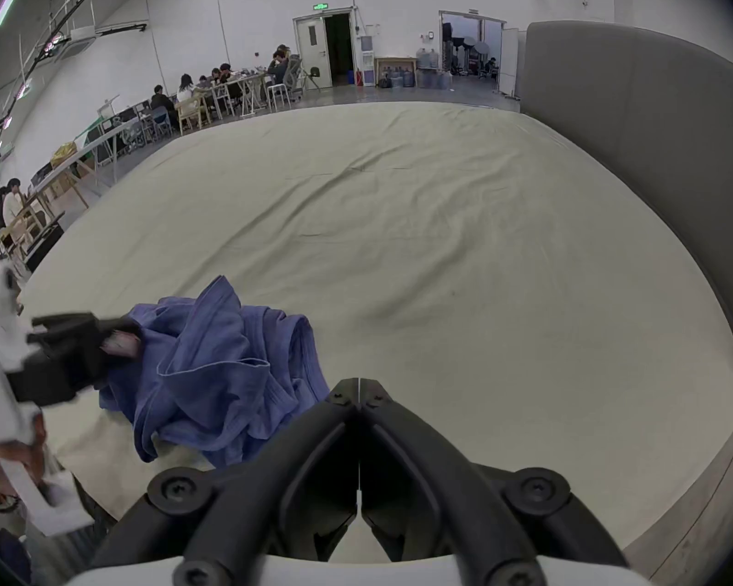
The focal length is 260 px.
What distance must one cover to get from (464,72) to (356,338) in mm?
8562

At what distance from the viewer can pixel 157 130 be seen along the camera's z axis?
381.0 cm

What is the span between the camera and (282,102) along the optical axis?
405.1 cm

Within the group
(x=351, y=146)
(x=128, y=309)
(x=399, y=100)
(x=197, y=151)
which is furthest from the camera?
(x=399, y=100)

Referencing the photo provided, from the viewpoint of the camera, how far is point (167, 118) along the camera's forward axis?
3514mm

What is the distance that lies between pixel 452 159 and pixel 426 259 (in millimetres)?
340

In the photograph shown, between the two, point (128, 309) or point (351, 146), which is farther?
point (351, 146)

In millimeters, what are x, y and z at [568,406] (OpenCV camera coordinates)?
(186, 108, 181)

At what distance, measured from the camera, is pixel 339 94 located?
4.61m

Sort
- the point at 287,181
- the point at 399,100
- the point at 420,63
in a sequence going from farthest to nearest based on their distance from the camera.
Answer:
the point at 420,63, the point at 399,100, the point at 287,181

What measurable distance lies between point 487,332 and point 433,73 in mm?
6759

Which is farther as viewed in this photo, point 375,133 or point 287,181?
point 375,133

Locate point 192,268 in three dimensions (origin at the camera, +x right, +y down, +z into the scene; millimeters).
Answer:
(-253, -32, 324)

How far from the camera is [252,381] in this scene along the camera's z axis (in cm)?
16.4

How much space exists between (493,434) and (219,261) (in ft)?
1.25

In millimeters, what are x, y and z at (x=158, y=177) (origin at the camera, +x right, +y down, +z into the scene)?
(-708, -381, 642)

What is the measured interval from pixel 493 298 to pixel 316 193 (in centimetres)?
33.1

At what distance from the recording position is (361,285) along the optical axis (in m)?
0.29

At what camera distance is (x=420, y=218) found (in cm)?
36.2

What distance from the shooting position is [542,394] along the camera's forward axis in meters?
0.19

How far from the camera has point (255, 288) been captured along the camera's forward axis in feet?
0.96

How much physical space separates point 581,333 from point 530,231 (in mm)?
177

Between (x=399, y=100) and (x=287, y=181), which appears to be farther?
(x=399, y=100)
